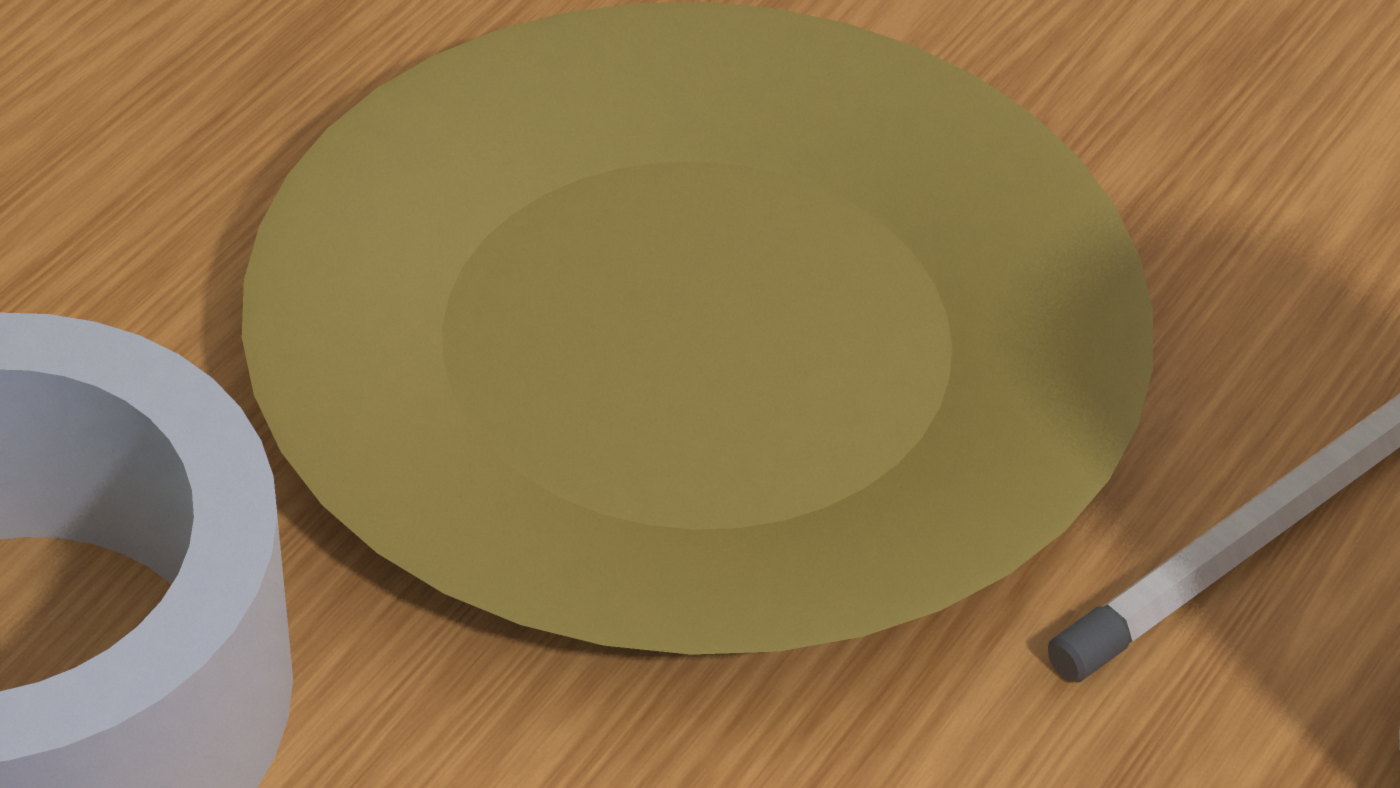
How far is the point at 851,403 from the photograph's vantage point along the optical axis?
2.123 feet

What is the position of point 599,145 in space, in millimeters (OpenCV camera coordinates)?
(-22, -55, 694)

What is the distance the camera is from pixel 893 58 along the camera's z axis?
27.71 inches

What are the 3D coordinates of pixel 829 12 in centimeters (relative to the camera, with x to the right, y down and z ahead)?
(3.0, -8.9, 73.7)

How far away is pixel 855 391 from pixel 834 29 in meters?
0.101

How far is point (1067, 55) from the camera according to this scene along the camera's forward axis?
730 mm

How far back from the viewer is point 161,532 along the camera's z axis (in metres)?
0.603

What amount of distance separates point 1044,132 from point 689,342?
9.5cm

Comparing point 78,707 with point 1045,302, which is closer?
point 78,707

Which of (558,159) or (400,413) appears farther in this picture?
(558,159)

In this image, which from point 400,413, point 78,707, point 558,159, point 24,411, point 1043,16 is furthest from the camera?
point 1043,16

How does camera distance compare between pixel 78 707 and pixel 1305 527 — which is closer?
pixel 78 707

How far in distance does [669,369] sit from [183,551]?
0.366 ft

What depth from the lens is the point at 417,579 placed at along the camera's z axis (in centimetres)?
61.7

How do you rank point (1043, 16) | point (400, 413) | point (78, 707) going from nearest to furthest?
point (78, 707), point (400, 413), point (1043, 16)

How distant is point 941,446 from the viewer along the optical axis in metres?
0.637

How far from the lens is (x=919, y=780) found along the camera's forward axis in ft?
1.929

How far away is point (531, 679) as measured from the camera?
23.65 inches

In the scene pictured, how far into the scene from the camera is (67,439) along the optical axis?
0.598 meters

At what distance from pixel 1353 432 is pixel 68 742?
26.8 cm

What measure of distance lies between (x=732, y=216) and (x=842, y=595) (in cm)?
11.5

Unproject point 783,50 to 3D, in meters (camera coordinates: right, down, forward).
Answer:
(0.019, -0.077, 0.707)

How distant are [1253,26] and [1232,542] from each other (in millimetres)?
169
